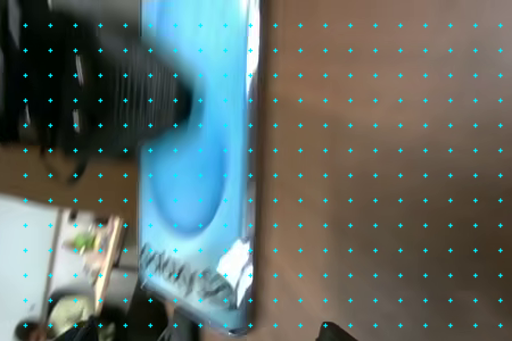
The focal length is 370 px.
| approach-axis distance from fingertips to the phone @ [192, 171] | 0.05 m. |
